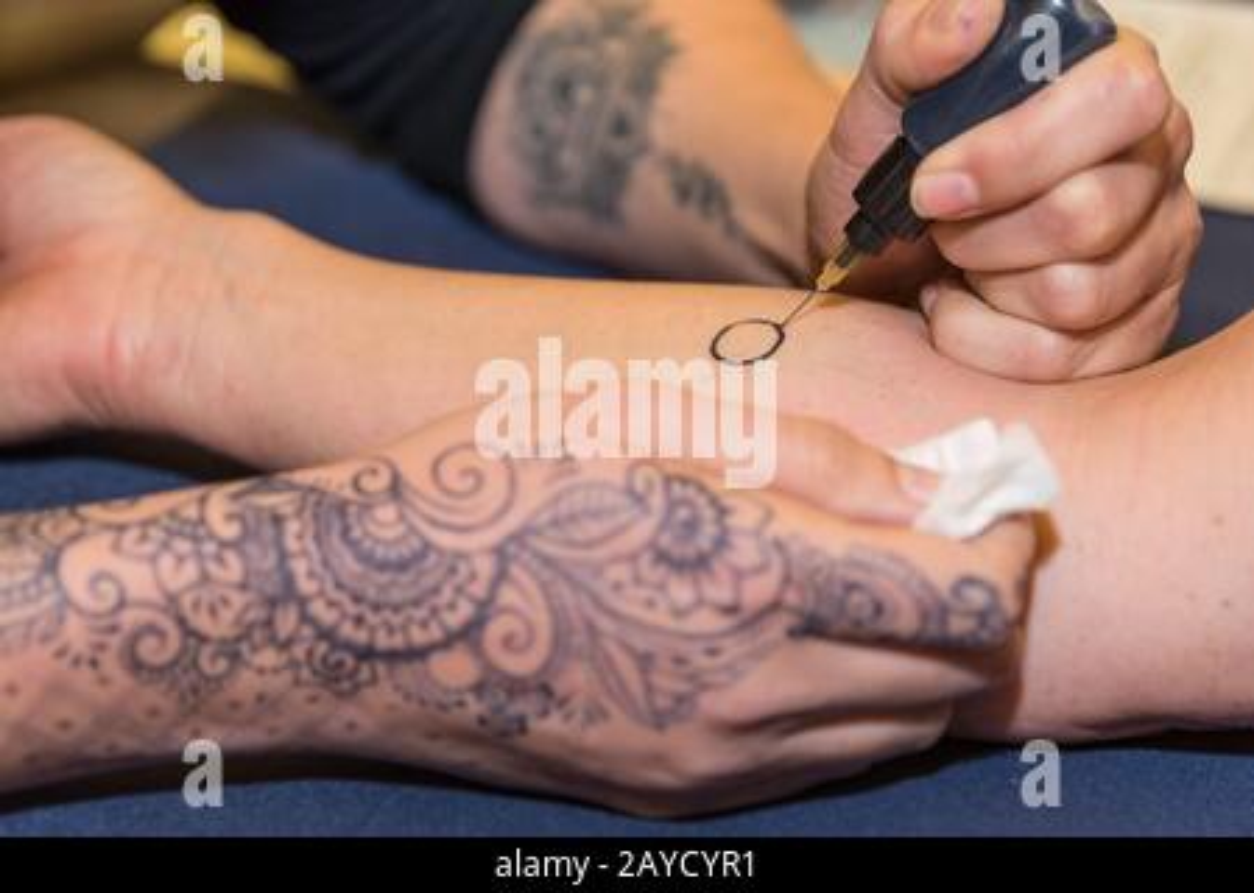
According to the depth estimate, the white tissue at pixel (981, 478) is 74.1 cm from the camera.
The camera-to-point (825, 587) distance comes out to 73.6 cm.
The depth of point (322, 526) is 77.0 cm.
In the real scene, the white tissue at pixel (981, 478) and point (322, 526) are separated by 18.0 cm, point to point.
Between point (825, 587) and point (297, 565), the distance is 14.6 cm.
